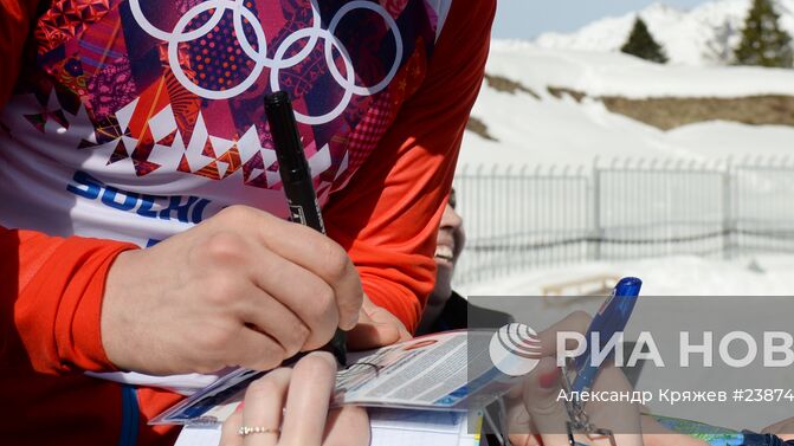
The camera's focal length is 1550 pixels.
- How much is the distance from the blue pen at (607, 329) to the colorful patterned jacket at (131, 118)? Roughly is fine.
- 12 inches
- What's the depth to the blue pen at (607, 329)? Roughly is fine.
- 32 inches
